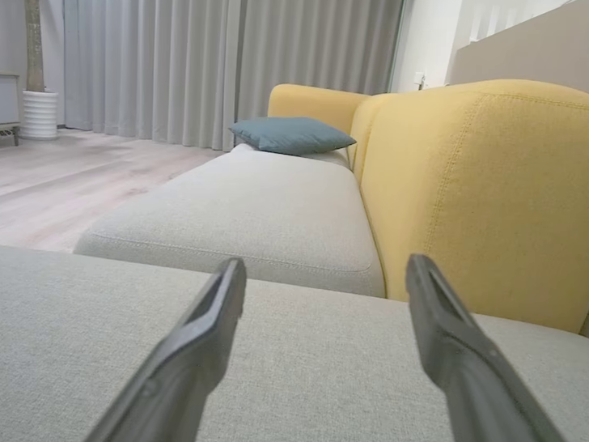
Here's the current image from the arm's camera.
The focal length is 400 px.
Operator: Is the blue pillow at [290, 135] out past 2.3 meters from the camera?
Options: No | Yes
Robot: No
